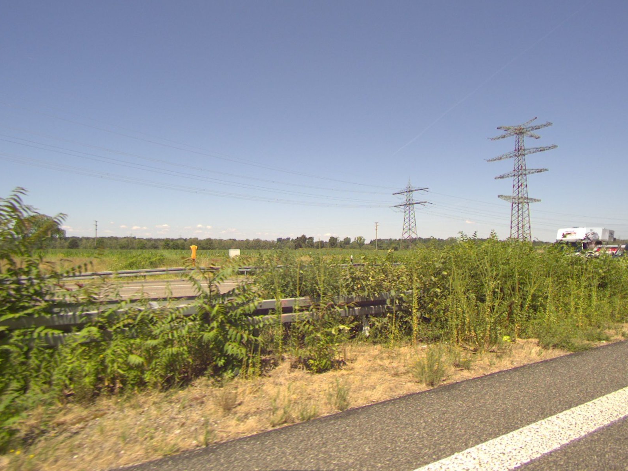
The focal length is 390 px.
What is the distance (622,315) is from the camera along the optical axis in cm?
799

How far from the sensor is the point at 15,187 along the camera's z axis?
3318 mm

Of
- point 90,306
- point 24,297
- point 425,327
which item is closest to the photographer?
point 24,297

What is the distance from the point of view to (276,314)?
465 centimetres

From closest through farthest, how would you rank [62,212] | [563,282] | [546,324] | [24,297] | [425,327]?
[24,297]
[62,212]
[425,327]
[546,324]
[563,282]

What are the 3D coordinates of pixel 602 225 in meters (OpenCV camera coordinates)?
(25.84, -0.82, 35.72)

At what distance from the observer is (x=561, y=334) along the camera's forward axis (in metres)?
5.90

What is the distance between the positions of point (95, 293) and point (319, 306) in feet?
8.01

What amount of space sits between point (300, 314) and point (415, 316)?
2346 mm

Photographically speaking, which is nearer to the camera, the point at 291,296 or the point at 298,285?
the point at 291,296

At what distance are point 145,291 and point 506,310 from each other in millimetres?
5337

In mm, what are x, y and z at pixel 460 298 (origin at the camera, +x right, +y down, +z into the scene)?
(2121, 880, 5682)

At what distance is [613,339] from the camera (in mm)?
6170

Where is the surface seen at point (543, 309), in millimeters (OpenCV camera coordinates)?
(3746, 1158, 6457)

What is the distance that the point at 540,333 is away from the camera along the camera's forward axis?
6003mm

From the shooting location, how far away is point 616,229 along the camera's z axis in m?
37.3

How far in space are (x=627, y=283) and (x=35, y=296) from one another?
36.5 ft

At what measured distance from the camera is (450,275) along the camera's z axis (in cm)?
615

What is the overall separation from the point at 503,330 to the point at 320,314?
2.73 meters

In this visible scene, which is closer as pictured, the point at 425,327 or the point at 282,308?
the point at 282,308

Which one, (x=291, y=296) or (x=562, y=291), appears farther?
(x=562, y=291)

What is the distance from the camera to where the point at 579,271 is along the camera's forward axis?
7791 millimetres

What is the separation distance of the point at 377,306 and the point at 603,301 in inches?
229
